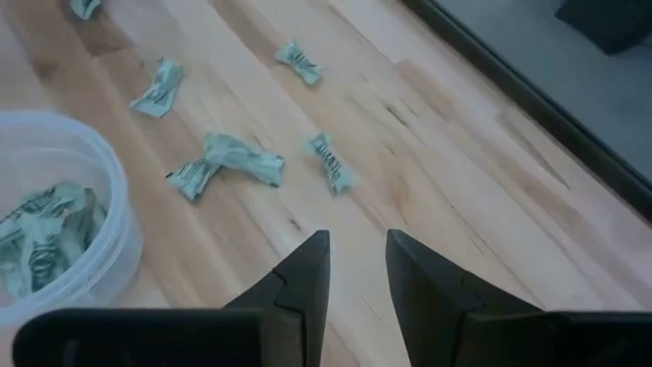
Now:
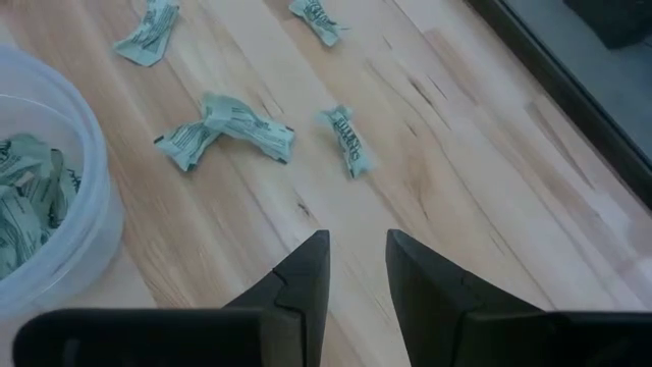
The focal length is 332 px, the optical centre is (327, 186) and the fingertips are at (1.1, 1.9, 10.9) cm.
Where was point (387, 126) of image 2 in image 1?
[367, 147]
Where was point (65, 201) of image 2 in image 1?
[97, 229]
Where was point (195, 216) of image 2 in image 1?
[201, 236]
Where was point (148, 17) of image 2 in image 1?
[158, 78]
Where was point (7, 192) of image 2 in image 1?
[53, 225]
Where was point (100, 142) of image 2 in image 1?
[123, 178]
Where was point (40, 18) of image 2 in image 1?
[74, 89]
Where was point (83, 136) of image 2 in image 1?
[109, 173]
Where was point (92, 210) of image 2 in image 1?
[116, 232]
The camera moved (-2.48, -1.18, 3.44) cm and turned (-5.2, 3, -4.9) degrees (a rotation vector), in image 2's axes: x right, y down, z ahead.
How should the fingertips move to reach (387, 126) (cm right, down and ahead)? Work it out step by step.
Match in image 1: (367, 147)
Lens distortion: small
Corrected for the turn = (367, 147) rotated by (5.2, -3, 4.9) degrees = (354, 119)
Disparity in x = 354 - 387 = -33 px
Pixels from centre = 354 - 327 = 27 px
Depth = (focal length * move right - pixels from centre * move ahead) / disparity = (332 * (-2.48) - 27 * 3.44) / (-33) = (-823.36 - 92.88) / (-33) = -916.24 / (-33) = 27.8 cm
Right of the camera = (x - centre x) * depth / focal length = (387 - 327) * 27.8 / 332 = 5.0 cm
Down from the camera = (y - centre y) * depth / focal length = (126 - 186) * 27.8 / 332 = -5.0 cm
From the fingertips = (right, down, depth) - fingertips = (5.0, -5.0, 27.8) - (1.1, 1.9, 10.9) = (3.9, -6.9, 16.9) cm
Between the fingers? no
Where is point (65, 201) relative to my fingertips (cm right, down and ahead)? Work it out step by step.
Match in image 1: (97, 229)
Lens distortion: small
Corrected for the turn = (97, 229) rotated by (5.2, -3, 4.9) degrees = (70, 179)
Disparity in y = 179 - 201 = -22 px
Pixels from centre = 179 - 186 = -7 px
Depth = (focal length * move down - pixels from centre * move ahead) / disparity = (332 * (-1.18) - (-7) * 3.44) / (-22) = (-391.76 - (-24.08)) / (-22) = -367.68 / (-22) = 16.7 cm
Right of the camera: about -13.4 cm
Down from the camera: about 0.8 cm
From the fingertips = (right, down, depth) - fingertips = (-13.4, 0.8, 16.7) - (1.1, 1.9, 10.9) = (-14.5, -1.1, 5.8) cm
Between the fingers? no
